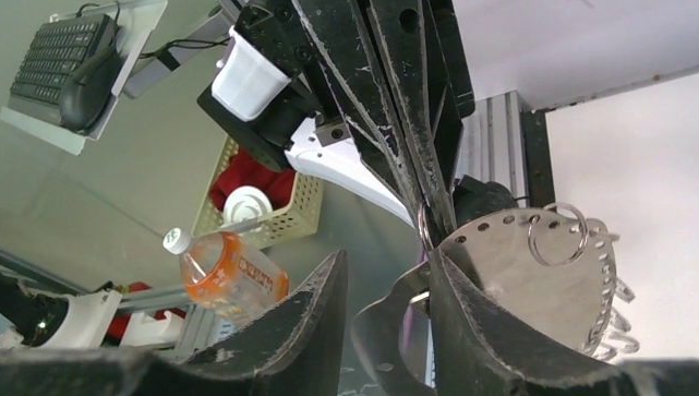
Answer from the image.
Tell me the distance between point column 275, row 361 and point column 501, row 109.
A. 12 inches
B. 28 inches
C. 18 inches
Answer: B.
Which is farther away in this picture, point column 452, row 354 or point column 539, row 202?
A. point column 539, row 202
B. point column 452, row 354
Answer: A.
Which is nearest the camera out of point column 501, row 109 and point column 461, row 258?
A. point column 501, row 109
B. point column 461, row 258
Answer: B.
Can you see whether point column 275, row 361 or point column 326, row 312 is farther from the camera?
A. point column 275, row 361
B. point column 326, row 312
Answer: B.
Estimate depth: point column 103, row 153.
A. 55 inches
B. 39 inches
Answer: A.
